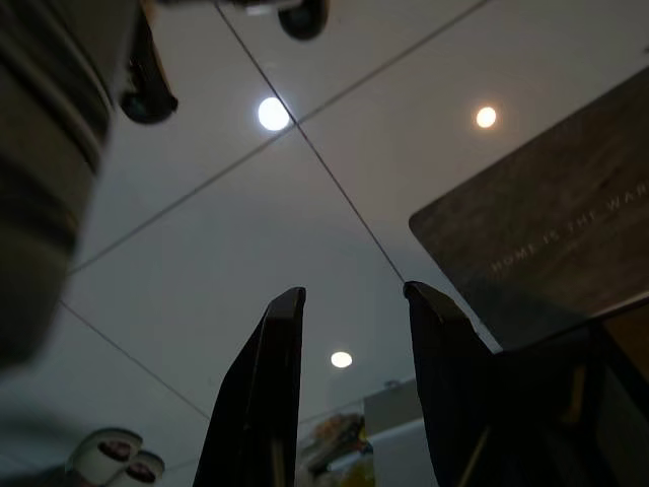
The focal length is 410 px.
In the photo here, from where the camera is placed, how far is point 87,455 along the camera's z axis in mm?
980

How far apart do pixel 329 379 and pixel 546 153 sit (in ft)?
1.876

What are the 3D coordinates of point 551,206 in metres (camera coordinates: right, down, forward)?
(0.344, -0.044, 0.622)

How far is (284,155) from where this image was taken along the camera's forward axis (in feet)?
1.975

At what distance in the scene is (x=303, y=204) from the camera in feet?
2.105

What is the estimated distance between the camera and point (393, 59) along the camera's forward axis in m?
0.526

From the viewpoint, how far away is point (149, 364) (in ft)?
2.772

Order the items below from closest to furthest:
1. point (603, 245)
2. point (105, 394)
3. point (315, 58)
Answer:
point (315, 58) < point (603, 245) < point (105, 394)

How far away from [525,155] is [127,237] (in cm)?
64.1

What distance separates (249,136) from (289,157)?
64 mm

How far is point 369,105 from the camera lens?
1.830 ft

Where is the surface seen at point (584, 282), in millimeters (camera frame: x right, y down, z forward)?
(440, 79, 692)

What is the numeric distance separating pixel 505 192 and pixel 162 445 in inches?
36.69

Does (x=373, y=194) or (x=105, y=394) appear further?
(x=105, y=394)

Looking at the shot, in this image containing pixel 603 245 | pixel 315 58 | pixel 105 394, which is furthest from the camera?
pixel 105 394

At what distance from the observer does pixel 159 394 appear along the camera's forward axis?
885mm

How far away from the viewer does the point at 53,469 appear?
3.391ft

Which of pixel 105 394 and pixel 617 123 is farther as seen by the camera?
pixel 105 394

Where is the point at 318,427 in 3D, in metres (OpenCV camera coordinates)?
(-0.012, 0.423, 0.904)

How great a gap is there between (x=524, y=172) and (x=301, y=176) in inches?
12.88

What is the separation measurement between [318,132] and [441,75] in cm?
17.8

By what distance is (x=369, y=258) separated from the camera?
27.15 inches

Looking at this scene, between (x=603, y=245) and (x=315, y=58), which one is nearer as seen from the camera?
(x=315, y=58)
